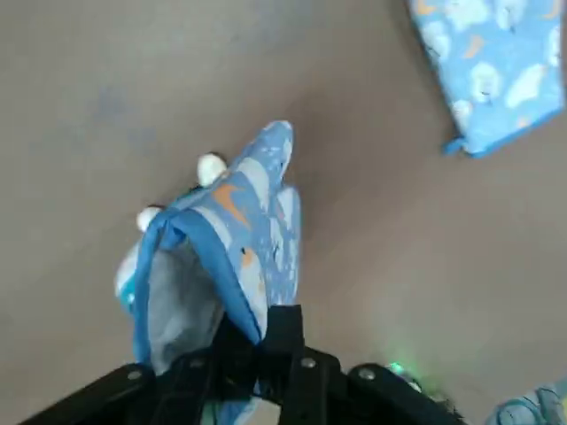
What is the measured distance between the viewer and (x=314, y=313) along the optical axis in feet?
1.823

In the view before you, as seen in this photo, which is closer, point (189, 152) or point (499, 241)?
point (189, 152)

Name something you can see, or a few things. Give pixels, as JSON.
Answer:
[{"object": "mitt", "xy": [244, 217]}]

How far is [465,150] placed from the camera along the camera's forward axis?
457mm

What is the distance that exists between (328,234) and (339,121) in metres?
0.159

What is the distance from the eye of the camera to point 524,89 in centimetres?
41.5

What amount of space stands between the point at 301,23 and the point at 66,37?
0.244 metres

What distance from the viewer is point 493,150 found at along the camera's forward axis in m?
0.465

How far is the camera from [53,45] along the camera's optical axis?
1.142 ft

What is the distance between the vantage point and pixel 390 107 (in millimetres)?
421

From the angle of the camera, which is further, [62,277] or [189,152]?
[62,277]

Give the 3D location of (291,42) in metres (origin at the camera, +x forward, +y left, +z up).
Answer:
(0.375, -0.005, 0.191)

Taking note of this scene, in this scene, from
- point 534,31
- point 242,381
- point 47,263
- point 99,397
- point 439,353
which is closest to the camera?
point 99,397

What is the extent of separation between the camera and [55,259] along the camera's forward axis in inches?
17.89

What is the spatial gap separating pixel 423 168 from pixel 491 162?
0.325 ft

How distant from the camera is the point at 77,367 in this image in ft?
1.781

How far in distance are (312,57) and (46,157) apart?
328mm

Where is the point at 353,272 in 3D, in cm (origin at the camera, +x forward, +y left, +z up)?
(52.8, -10.4, -8.6)
